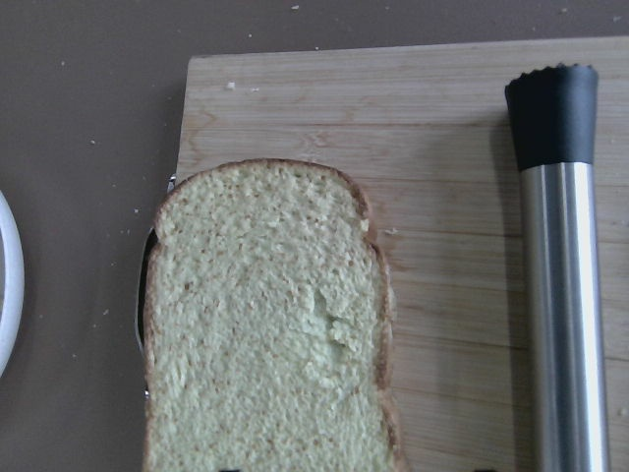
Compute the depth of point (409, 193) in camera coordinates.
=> Approx. 20.4 cm.
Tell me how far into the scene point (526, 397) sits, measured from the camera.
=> Approx. 18.4 cm.
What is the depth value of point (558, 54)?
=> Approx. 19.4 cm.
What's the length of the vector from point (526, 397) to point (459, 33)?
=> Approx. 16.8 cm.
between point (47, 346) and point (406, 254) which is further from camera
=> Point (47, 346).
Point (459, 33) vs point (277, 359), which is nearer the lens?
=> Point (277, 359).
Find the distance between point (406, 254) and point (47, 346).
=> Approx. 21.2 cm.
